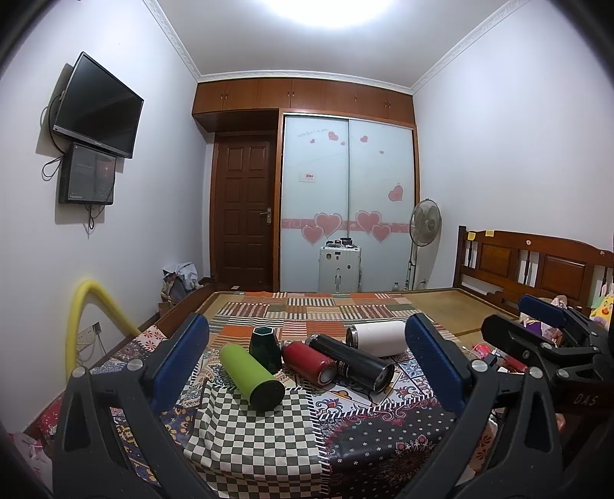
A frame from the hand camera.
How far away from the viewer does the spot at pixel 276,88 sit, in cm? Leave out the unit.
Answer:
211.9
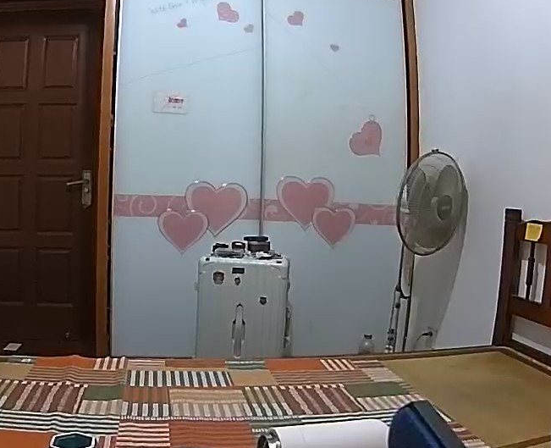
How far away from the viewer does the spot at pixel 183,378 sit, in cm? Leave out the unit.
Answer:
137.9
